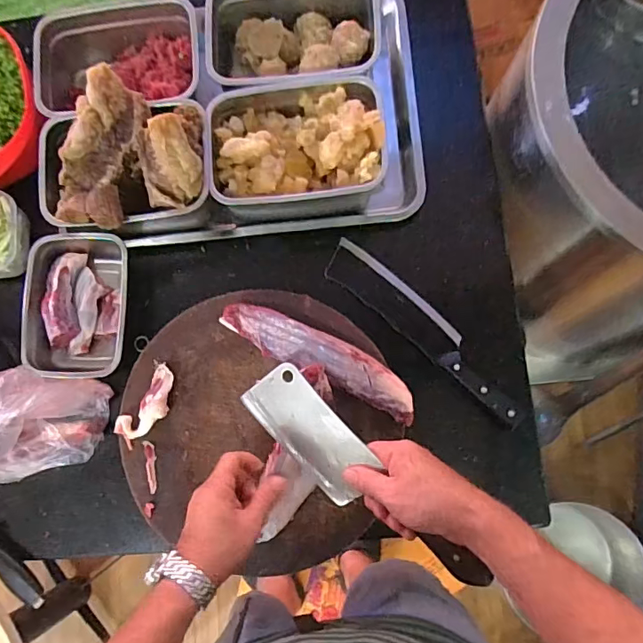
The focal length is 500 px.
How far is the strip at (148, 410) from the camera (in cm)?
59.2
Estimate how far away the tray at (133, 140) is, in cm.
58.3
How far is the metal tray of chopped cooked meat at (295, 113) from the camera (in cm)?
60.1
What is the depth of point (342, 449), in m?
0.494
